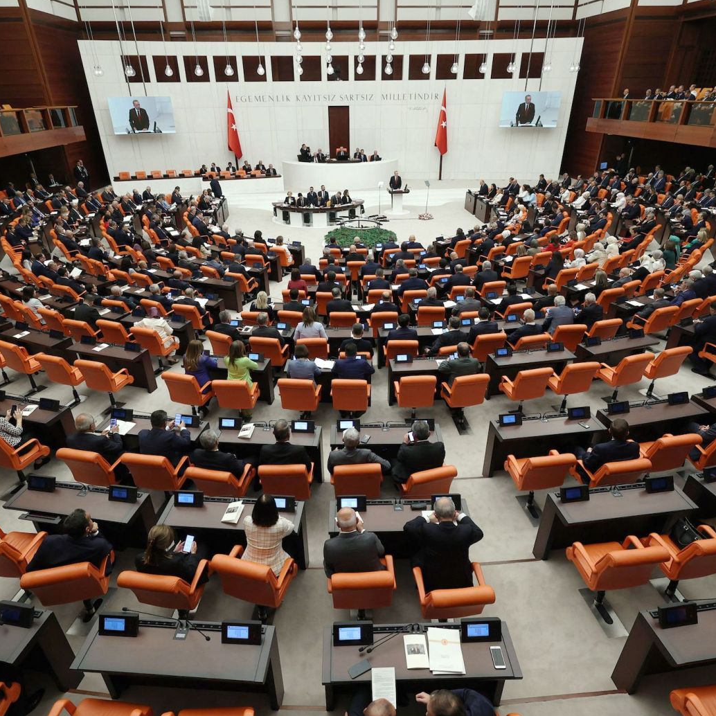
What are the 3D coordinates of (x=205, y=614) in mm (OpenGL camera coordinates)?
(-1339, -2253, -4244)

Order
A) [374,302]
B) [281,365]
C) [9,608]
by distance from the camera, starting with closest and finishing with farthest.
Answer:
1. [9,608]
2. [281,365]
3. [374,302]

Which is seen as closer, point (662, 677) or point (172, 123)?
point (662, 677)

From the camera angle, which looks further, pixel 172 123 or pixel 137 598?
pixel 172 123

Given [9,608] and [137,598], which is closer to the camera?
[9,608]

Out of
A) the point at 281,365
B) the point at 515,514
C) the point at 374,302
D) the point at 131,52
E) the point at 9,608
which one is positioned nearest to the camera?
the point at 9,608

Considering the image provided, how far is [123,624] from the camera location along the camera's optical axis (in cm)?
329

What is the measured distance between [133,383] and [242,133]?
59.1 feet

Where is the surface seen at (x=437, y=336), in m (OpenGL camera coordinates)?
(1.29, 0.35, -7.79)

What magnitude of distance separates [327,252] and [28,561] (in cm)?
951

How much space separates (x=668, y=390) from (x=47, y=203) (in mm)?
18944

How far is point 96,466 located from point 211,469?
1182 millimetres

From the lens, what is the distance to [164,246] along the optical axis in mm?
13673

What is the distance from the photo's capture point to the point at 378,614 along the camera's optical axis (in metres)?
4.21

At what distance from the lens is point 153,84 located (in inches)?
824

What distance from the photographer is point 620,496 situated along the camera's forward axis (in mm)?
4452

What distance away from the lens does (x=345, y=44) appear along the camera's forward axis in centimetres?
2074

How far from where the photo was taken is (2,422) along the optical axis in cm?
546

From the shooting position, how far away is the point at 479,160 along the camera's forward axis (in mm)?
23507

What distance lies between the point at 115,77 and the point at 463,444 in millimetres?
22401

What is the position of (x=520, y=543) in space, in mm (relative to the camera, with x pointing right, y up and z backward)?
(1650, -1881, -4892)

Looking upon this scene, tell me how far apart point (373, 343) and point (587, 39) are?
2142 centimetres

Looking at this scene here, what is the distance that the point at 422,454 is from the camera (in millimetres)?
4801
